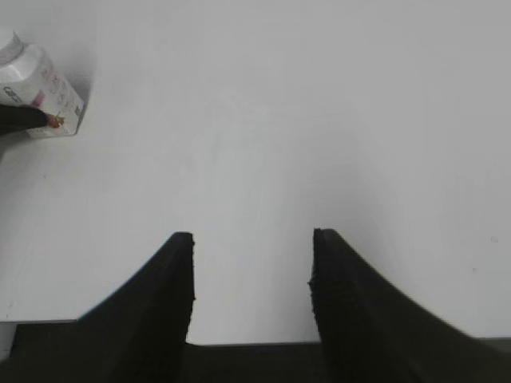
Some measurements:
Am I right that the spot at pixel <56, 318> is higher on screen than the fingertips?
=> No.
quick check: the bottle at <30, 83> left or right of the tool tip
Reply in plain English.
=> Aligning the TCP with the bottle at <30, 83> requires a shift to the left.
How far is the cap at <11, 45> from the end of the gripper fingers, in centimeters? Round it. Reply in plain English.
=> Measured from the fingertips, the cap at <11, 45> is 38 cm away.
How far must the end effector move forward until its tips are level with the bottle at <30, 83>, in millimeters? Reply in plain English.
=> Moving straight along its axis, the tool tip reaches the level of the bottle at <30, 83> after 307 mm.
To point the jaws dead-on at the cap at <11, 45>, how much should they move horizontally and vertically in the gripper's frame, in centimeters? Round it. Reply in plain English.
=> The in-plane displacement from the gripper axis to the cap at <11, 45> amounts to 23 cm to the left and 3 cm up.
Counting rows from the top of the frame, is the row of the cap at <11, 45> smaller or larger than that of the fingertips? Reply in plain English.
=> The row number is smaller for the cap at <11, 45>.
